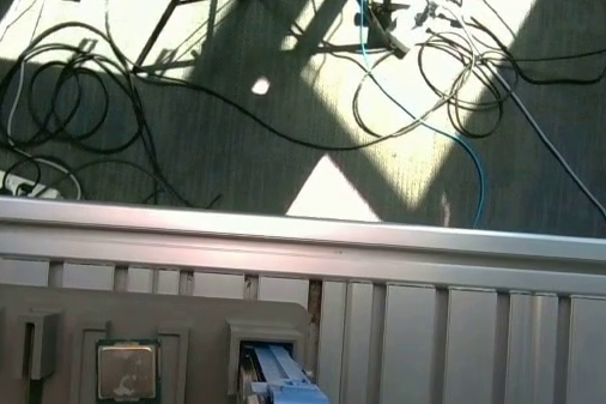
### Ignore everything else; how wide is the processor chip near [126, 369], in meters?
0.033 m.

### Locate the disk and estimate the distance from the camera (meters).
Not in frame.

